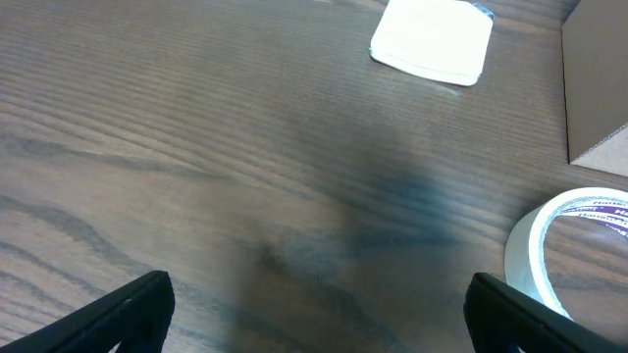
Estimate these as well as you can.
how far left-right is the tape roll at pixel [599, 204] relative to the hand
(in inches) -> right by 6.0 inches
